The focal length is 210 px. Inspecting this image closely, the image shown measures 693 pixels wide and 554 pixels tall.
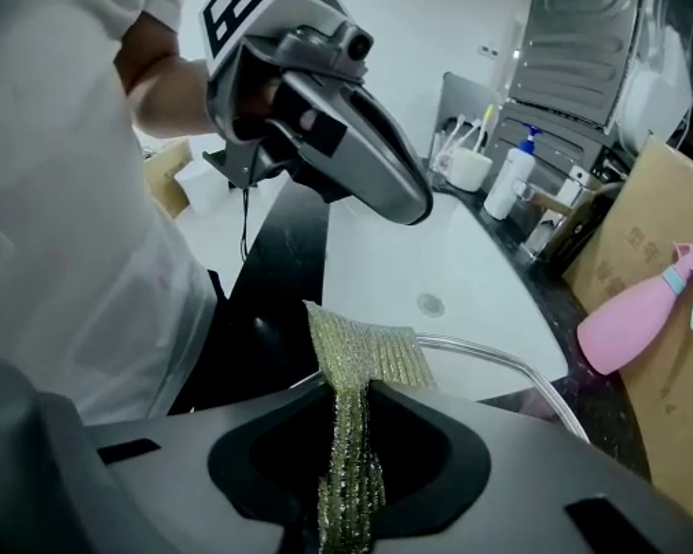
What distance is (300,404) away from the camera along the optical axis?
0.248 feet

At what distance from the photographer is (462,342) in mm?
165

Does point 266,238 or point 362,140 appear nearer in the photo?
point 362,140

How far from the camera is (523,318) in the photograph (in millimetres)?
227

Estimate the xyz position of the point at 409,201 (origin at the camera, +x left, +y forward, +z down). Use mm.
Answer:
(-32, 101, -39)

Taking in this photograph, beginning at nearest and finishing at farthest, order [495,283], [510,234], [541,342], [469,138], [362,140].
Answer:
[362,140], [541,342], [495,283], [510,234], [469,138]

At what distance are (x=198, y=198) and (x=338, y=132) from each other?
2.46m

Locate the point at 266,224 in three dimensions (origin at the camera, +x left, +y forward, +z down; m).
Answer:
(0.110, 0.272, -0.071)

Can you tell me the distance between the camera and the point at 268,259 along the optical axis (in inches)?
8.98

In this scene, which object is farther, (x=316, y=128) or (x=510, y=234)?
(x=510, y=234)

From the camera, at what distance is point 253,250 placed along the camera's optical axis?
236mm

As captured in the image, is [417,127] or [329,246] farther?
[417,127]

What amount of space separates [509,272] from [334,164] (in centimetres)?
33.2

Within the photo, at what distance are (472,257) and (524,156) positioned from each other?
9.03 inches

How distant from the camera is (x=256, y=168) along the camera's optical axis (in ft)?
0.44

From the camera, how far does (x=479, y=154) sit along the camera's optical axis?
0.42 metres

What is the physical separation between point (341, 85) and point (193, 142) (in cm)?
250.3

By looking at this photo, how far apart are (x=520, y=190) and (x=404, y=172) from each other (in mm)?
240

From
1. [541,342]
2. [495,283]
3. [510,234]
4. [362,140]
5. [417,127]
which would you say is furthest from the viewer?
[417,127]

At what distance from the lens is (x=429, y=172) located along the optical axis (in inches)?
20.74

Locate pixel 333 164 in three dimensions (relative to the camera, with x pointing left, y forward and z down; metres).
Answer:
(0.007, 0.100, -0.058)

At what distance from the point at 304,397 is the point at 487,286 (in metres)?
0.35

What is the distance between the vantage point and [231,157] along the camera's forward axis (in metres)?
0.13
